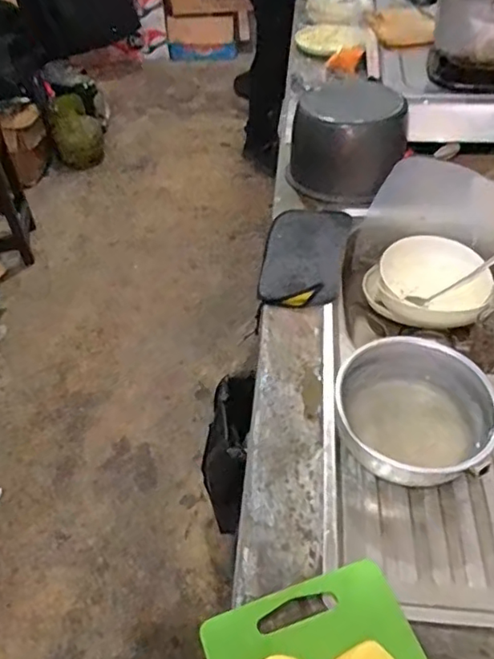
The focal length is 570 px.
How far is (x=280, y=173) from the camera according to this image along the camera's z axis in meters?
1.181

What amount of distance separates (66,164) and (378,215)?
2.000m

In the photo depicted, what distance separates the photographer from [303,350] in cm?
82.9

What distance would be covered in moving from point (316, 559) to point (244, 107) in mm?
2553

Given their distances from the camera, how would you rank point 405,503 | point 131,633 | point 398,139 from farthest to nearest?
point 131,633 > point 398,139 > point 405,503

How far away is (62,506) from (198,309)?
0.825 m

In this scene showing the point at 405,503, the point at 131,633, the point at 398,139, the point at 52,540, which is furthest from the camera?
the point at 52,540

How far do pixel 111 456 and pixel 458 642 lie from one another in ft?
3.907

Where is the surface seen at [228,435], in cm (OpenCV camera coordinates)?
(-3.9, 23.0, 120.7)

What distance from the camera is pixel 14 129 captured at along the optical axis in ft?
7.344

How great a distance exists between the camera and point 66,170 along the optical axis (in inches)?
103.98

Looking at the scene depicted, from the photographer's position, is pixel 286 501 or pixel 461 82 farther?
pixel 461 82

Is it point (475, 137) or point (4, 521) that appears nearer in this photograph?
point (475, 137)

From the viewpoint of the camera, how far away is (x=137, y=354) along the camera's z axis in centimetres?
190.8

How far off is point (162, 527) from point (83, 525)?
0.208m

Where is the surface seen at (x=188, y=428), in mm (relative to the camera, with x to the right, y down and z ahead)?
(-182, 306, 1718)

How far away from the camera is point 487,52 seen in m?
1.073

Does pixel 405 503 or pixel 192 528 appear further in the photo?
pixel 192 528

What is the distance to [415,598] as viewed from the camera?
581 millimetres

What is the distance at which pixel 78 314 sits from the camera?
2.001 m

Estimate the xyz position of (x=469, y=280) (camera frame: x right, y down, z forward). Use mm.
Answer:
(387, -84, 1004)

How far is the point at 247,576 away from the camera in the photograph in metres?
0.599

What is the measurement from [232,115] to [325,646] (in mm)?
2580
